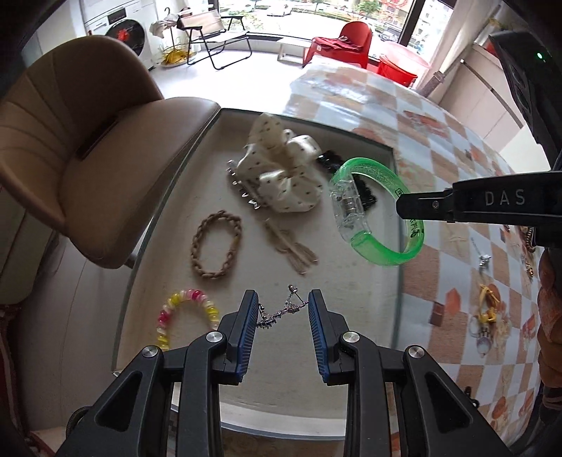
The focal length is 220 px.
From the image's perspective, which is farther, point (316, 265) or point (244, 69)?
point (244, 69)

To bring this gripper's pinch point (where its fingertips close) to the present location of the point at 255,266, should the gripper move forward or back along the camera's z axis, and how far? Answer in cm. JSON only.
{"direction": "forward", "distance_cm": 5.1}

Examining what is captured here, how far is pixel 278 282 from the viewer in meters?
0.179

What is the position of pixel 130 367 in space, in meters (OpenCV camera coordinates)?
(-0.055, 0.046, 0.053)

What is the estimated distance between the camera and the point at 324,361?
0.071m

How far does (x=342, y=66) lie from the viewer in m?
0.355

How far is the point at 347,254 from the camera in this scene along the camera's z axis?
195 mm

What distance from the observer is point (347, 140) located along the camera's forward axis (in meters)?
0.224

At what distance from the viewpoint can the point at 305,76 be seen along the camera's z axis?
0.322 m

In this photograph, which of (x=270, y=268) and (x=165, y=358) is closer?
(x=165, y=358)

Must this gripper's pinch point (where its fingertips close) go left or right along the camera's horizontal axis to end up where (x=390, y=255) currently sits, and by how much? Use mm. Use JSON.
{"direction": "right", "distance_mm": 62}

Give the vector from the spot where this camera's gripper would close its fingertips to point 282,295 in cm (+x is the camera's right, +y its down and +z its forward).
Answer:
(0.0, 1.1, 4.5)

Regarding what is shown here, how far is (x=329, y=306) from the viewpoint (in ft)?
0.577

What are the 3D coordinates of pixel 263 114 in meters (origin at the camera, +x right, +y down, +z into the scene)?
(-0.019, -0.121, 0.182)

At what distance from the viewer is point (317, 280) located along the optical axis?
0.183 metres

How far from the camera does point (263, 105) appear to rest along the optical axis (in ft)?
3.690

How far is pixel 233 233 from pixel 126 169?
36.4 centimetres

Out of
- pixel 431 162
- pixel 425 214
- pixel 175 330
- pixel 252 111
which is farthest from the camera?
pixel 431 162

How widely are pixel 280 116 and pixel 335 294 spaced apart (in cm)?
19.6

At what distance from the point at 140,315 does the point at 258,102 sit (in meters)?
1.343

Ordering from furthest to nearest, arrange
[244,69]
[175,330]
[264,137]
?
[244,69]
[264,137]
[175,330]

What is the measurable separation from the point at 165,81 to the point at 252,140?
1.872 meters

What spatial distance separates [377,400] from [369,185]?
0.225 m

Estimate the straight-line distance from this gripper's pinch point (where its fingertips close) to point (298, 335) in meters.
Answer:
0.056

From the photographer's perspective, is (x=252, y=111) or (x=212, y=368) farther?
(x=252, y=111)

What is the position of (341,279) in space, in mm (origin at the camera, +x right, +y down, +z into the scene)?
(51, 35, 186)

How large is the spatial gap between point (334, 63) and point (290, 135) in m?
0.354
